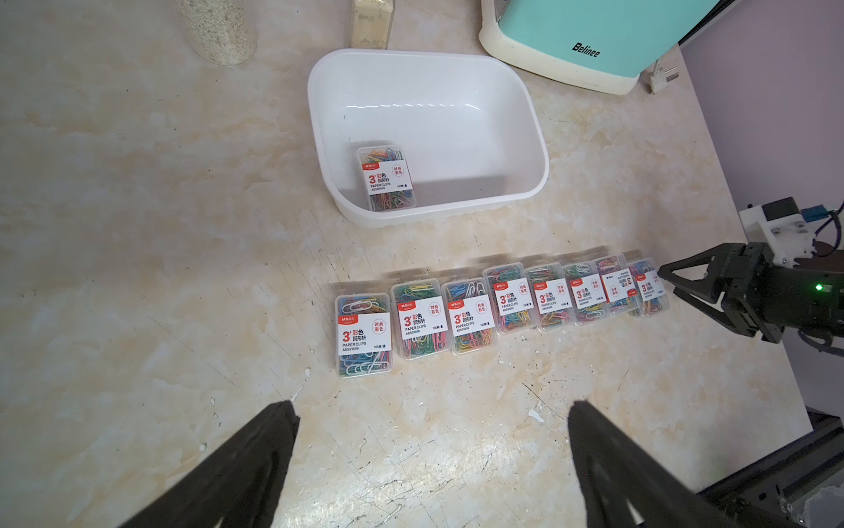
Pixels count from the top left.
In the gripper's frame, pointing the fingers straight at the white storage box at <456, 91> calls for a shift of 4 cm right and 9 cm up.
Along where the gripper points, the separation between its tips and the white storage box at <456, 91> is 35 cm.
